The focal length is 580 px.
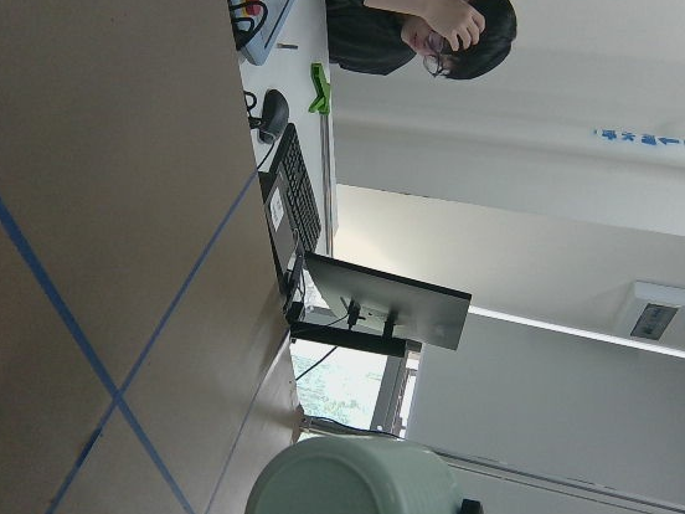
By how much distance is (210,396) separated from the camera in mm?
846

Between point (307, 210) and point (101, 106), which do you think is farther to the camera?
point (307, 210)

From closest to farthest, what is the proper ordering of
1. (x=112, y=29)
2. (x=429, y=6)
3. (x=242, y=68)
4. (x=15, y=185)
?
(x=15, y=185) → (x=112, y=29) → (x=242, y=68) → (x=429, y=6)

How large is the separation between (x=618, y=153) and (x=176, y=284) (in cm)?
226.7

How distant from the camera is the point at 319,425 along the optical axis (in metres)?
1.420

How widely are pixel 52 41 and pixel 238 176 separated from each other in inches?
15.24

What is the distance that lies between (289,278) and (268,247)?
1.197 ft

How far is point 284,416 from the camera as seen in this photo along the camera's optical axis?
1263 millimetres

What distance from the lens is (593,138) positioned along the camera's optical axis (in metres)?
2.452

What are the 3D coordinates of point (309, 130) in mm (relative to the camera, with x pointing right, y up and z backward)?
(-82, 313, -1421)

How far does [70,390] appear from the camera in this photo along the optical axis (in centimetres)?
52.4

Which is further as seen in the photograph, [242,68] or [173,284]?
[242,68]

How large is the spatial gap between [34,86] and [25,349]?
0.680 feet

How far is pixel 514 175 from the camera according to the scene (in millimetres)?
2495

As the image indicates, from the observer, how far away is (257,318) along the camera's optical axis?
3.226ft

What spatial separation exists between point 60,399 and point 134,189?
0.681ft

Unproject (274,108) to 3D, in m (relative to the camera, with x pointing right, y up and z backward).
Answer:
(-0.131, 0.288, -1.110)

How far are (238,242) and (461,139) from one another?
6.487 feet

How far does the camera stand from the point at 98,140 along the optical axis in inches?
19.73

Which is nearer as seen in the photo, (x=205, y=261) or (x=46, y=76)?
(x=46, y=76)

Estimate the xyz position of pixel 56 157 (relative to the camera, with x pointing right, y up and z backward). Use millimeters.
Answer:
(-229, 80, -454)

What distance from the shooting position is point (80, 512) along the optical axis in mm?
574

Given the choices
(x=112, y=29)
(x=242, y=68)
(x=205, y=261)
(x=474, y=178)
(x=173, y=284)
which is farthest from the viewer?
(x=474, y=178)
